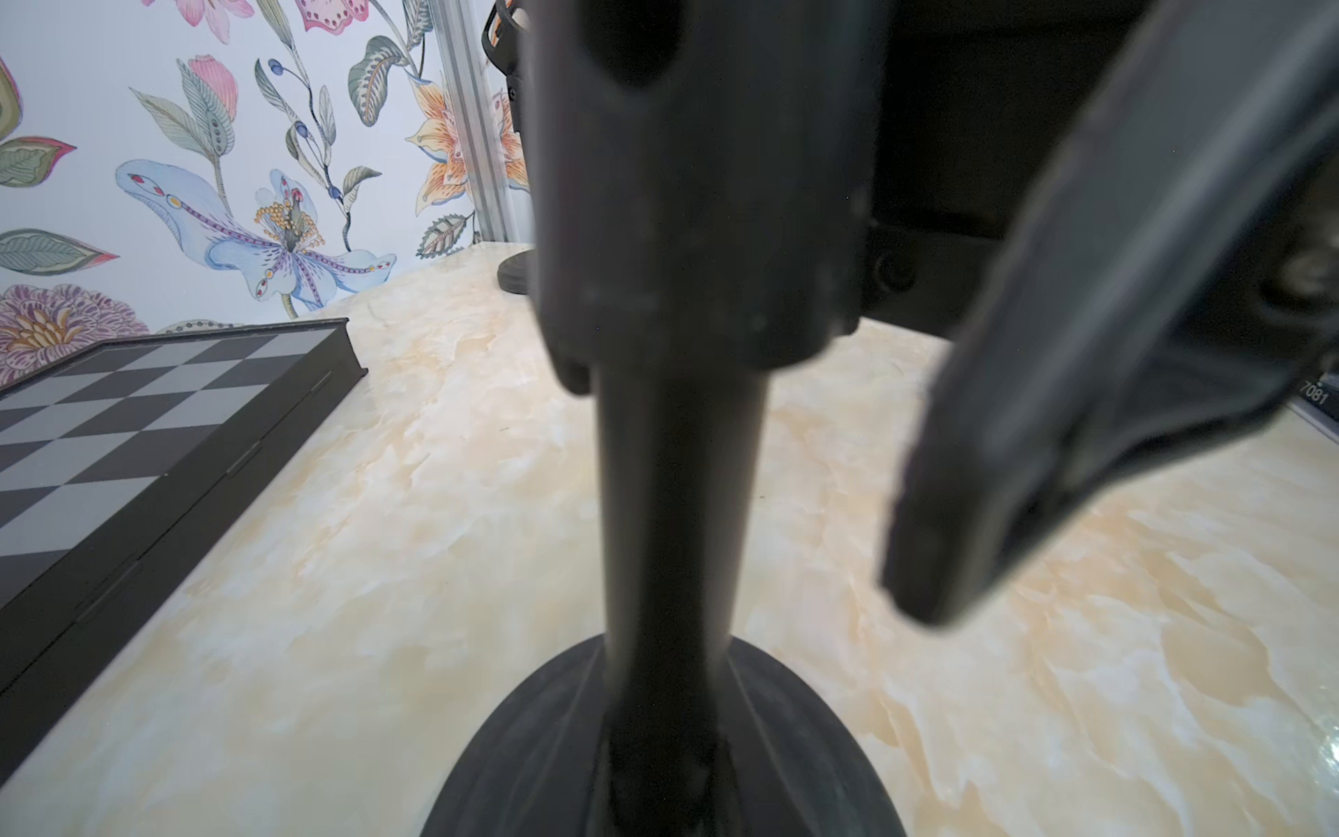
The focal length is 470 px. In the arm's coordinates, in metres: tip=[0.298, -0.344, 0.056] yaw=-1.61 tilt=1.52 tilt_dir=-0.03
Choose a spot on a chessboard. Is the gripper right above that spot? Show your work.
Chessboard: pixel (150, 431)
Spot straight below the gripper: (675, 807)
Error right in the image ~ -0.233 m
Error up in the image ~ 0.120 m
Image right, in the arm's axes = (cos(yaw), sin(yaw)) = (cos(-1.61), sin(-1.61)) = (-0.039, -0.999)
Image up, in the arm's axes = (-sin(yaw), cos(yaw)) = (0.999, -0.039)
Move = error right * image right + error up * image up = -0.233 * (-0.039, -0.999) + 0.120 * (0.999, -0.039) = (0.129, 0.228) m
Goal = tip + move = (0.298, -0.344) + (0.129, 0.228) = (0.427, -0.116) m
Distance to move = sqrt(0.129**2 + 0.228**2) = 0.262 m
Lined up (within 0.02 m)? 0.262 >= 0.02, so no
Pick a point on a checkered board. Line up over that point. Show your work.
Checkered board: pixel (109, 431)
Spot straight below the gripper: (675, 807)
Error right in the image ~ -0.253 m
Error up in the image ~ 0.121 m
Image right, in the arm's axes = (cos(yaw), sin(yaw)) = (cos(-1.61), sin(-1.61)) = (-0.039, -0.999)
Image up, in the arm's axes = (-sin(yaw), cos(yaw)) = (0.999, -0.039)
Move = error right * image right + error up * image up = -0.253 * (-0.039, -0.999) + 0.121 * (0.999, -0.039) = (0.131, 0.248) m
Goal = tip + move = (0.298, -0.344) + (0.131, 0.248) = (0.429, -0.096) m
Distance to move = sqrt(0.131**2 + 0.248**2) = 0.280 m
Lined up before the move (within 0.02 m)? 0.280 >= 0.02, so no
